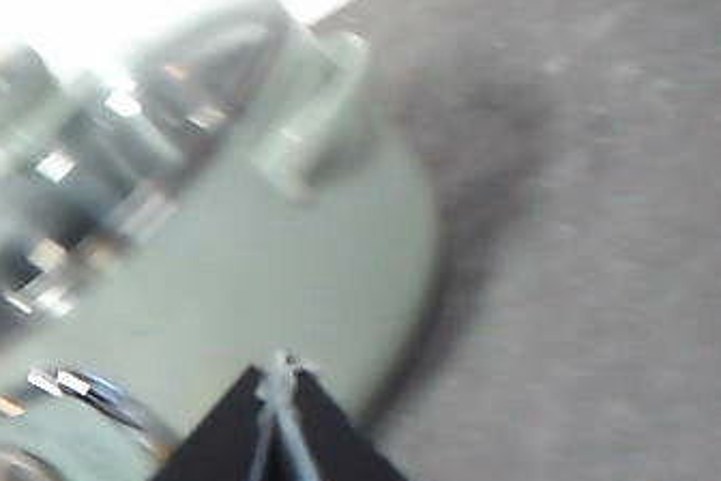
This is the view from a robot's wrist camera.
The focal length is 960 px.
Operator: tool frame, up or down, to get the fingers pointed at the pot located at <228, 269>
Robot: down
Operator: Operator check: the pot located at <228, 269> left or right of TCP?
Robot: left
